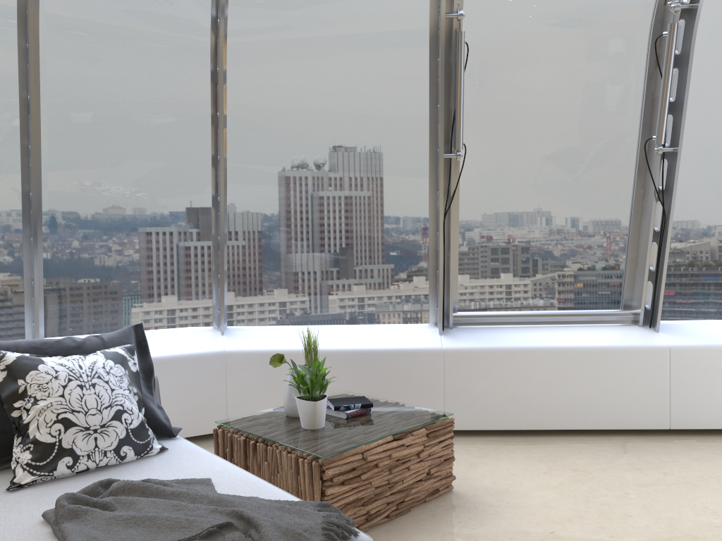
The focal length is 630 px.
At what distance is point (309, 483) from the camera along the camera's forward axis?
110 inches

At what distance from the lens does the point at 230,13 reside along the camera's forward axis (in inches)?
164

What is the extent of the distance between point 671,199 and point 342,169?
7.40 ft

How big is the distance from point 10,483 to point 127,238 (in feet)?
7.68

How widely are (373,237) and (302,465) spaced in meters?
2.21

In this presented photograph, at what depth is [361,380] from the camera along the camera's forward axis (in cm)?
440

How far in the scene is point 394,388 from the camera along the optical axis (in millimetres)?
4389

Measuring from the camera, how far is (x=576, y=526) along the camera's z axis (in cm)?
295

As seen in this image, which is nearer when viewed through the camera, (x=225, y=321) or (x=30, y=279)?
(x=30, y=279)

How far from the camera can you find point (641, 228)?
4.48 m

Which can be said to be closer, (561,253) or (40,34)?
(40,34)

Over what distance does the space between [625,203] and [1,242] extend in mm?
4275

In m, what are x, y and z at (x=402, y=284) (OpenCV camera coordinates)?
(0.32, 0.11, 4.79)

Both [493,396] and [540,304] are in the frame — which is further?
[540,304]

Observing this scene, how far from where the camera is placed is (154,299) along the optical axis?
4.65 meters

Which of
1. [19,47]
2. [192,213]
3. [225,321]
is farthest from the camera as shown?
[225,321]

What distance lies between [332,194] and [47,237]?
1957 mm

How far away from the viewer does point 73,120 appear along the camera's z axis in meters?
4.03

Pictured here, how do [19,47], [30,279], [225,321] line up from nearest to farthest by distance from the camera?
[19,47], [30,279], [225,321]

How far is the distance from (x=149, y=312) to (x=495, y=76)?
301 centimetres

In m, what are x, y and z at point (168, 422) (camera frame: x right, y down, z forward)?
(-0.92, 0.73, 3.01)

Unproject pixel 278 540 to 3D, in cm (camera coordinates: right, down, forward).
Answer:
(-24, 78, 181)

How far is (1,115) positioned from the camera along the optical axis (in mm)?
3833
